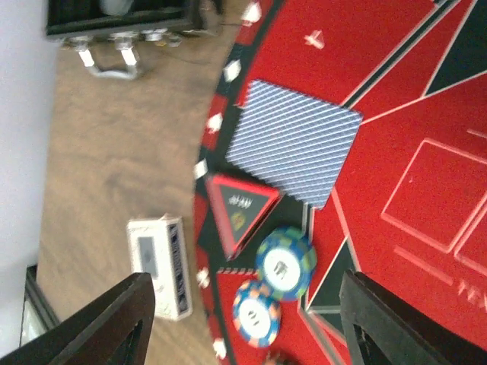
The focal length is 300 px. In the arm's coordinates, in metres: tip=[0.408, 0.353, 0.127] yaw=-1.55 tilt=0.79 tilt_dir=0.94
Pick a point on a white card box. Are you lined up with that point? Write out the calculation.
White card box: pixel (161, 266)
Spot straight below the gripper: (355, 243)
Offset right in the picture: about -0.168 m
Offset up in the picture: about -0.041 m
Picture right, in the arm's axes = (cos(yaw), sin(yaw)) = (cos(-1.55), sin(-1.55)) = (0.021, -1.000)
Picture up, in the arm's axes = (-sin(yaw), cos(yaw)) = (1.000, 0.021)
Move = offset right * picture right + offset up * picture up = -0.168 * (0.021, -1.000) + (-0.041) * (1.000, 0.021) = (-0.045, 0.167) m
Goal = tip + move = (0.408, 0.353) + (-0.045, 0.167) = (0.363, 0.520) m
Length of the move = sqrt((-0.045)^2 + 0.167^2) = 0.173 m
Lined up (within 0.02 m)? 0.173 >= 0.02, so no
